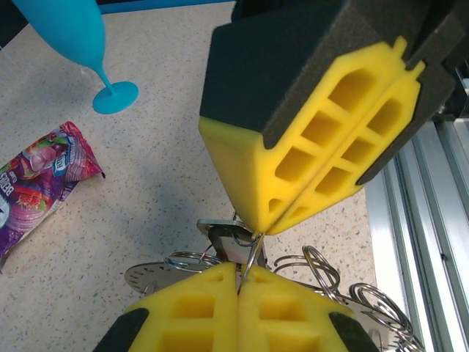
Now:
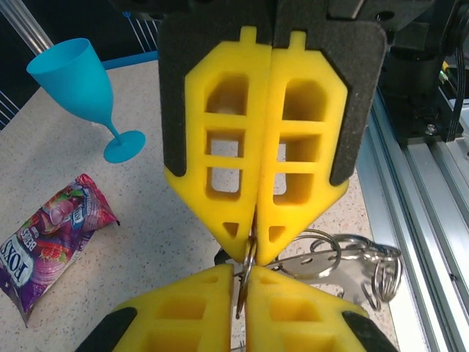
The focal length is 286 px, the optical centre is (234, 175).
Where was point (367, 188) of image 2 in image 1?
hidden
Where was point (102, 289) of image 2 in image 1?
[83, 241]
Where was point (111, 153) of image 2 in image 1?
[100, 103]
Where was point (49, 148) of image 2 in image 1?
[33, 92]
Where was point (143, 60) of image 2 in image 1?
[143, 8]
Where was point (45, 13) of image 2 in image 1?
out of view
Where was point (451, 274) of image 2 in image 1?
[441, 254]
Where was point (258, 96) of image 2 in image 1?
moved
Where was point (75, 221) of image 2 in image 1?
[56, 168]
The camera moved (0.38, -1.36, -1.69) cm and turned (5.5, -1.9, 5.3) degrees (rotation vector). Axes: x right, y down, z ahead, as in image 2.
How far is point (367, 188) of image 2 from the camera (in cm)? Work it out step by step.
In image 1: hidden, so can't triangulate
Depth ≈ 32.5 cm
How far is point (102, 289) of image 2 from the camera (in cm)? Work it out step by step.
In image 1: (83, 241)
Lens distortion: small
Corrected for the turn = (83, 241) rotated by (-5.5, 1.9, -5.3) degrees = (99, 283)
Disparity in y = 283 - 289 = -6 px, too small to triangulate
Depth ≈ 31.9 cm
